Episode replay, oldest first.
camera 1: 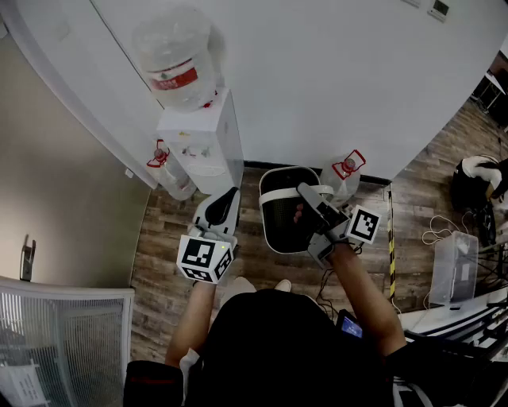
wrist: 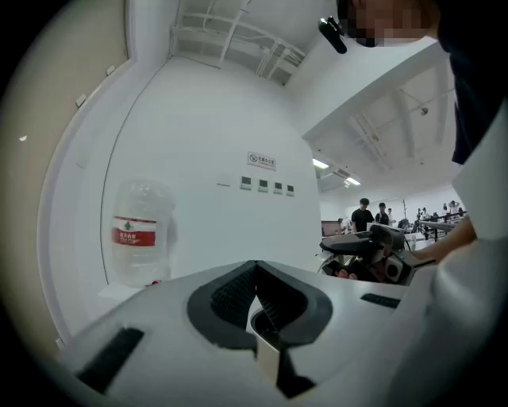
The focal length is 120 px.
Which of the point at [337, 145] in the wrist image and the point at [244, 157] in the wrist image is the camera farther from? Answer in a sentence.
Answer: The point at [337, 145] in the wrist image is the farther one.
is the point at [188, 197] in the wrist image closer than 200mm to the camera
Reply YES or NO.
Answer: NO.
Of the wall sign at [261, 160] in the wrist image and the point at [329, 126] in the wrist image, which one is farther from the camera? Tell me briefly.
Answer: the point at [329, 126] in the wrist image
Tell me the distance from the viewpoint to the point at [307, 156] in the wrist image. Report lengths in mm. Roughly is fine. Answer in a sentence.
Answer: Its depth is about 1069mm.
